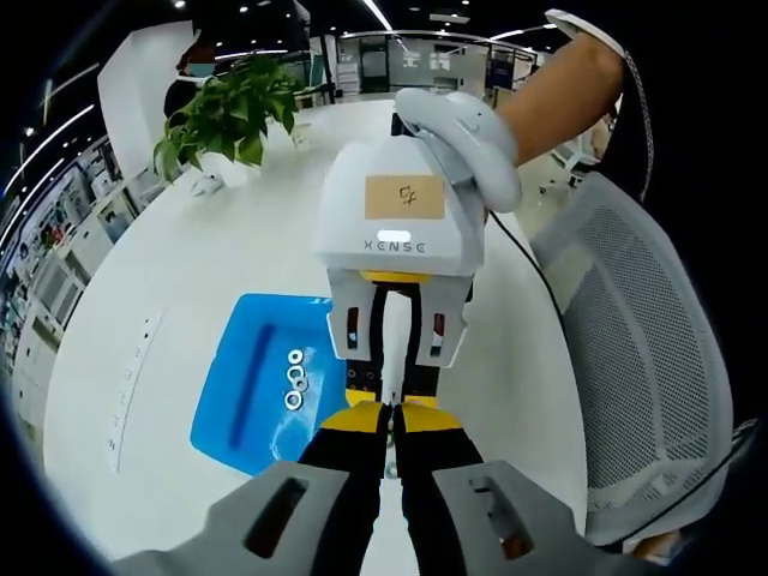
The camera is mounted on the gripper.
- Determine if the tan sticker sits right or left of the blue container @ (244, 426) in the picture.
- Right
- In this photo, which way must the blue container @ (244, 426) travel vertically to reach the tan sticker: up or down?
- Up
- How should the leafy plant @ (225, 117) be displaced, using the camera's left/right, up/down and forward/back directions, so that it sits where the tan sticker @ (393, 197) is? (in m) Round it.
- 0.34 m to the right, 0.32 m down, 0.27 m back
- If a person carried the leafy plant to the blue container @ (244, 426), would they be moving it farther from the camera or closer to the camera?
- Closer
